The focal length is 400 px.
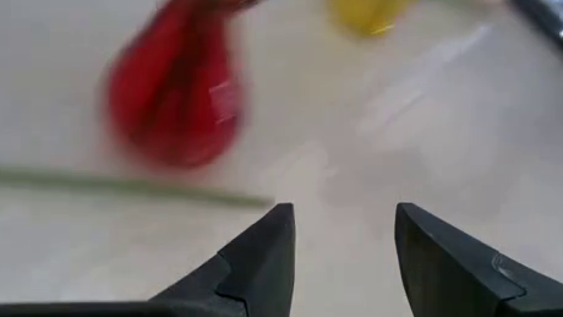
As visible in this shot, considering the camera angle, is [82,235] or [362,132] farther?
[362,132]

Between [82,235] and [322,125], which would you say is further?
[322,125]

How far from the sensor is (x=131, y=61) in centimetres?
18.2

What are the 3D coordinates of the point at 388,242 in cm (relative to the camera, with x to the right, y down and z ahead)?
(6.6, 5.2, 24.0)

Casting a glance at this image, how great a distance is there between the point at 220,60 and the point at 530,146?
0.319 metres

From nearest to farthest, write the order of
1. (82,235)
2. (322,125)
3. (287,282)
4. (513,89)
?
(287,282) → (82,235) → (322,125) → (513,89)

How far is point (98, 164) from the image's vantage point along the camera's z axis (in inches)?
7.88

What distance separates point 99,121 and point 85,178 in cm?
3.3

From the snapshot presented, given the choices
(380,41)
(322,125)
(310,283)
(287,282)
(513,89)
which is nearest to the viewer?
(287,282)

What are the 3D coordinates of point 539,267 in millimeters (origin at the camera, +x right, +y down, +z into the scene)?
(189, 80, 276)

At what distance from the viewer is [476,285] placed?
63mm

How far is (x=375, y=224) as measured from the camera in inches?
9.56

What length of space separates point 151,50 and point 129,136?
44 mm

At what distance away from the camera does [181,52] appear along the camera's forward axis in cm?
16.8

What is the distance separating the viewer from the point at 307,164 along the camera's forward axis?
0.248 m

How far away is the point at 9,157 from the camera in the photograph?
0.187 meters

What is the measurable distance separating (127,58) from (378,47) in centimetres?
23.0

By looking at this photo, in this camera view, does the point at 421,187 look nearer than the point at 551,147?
Yes

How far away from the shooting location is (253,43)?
0.940ft

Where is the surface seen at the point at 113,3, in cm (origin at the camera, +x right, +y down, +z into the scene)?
(-10.7, -9.9, 25.7)

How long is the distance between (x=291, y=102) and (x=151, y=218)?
4.83 inches

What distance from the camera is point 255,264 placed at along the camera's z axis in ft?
0.235

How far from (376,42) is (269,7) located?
0.328ft
